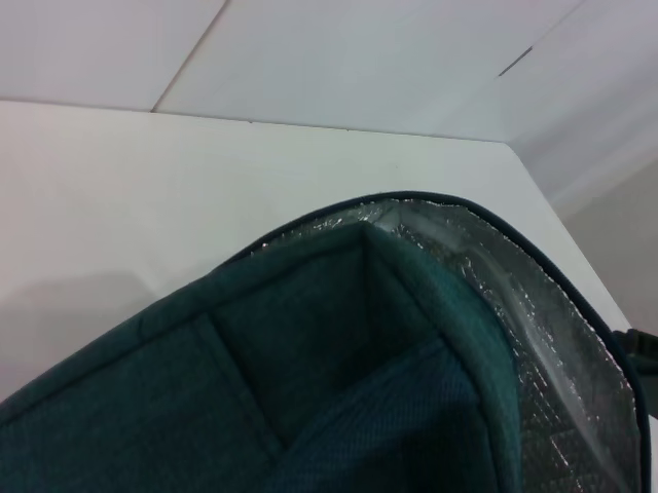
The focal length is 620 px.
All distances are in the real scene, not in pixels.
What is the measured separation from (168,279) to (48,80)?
0.143 metres

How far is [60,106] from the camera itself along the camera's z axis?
416 millimetres

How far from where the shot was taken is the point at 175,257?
41.3cm

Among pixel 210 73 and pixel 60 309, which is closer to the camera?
pixel 60 309

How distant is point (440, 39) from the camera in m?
0.552

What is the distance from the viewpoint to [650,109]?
1061mm

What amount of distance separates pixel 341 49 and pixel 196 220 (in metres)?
0.183

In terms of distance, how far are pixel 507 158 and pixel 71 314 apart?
0.699 metres

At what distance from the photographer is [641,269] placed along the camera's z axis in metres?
1.534

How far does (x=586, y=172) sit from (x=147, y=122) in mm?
1066

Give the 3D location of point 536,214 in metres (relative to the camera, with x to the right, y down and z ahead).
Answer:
(0.290, -0.048, 0.857)

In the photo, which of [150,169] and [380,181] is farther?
[380,181]

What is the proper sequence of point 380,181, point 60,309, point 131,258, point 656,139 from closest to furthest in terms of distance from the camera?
1. point 60,309
2. point 131,258
3. point 380,181
4. point 656,139

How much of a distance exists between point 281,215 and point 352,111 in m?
0.159

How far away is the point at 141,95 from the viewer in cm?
44.4

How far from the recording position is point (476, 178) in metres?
0.788

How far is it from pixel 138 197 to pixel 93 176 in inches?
1.23

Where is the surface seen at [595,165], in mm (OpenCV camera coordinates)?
(552, -169, 1278)

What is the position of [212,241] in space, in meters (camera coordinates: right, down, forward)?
(-0.078, -0.005, 0.442)

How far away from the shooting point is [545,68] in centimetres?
71.5

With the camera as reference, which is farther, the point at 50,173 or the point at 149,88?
the point at 149,88

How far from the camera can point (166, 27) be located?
393 millimetres

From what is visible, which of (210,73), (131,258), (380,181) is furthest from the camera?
(380,181)
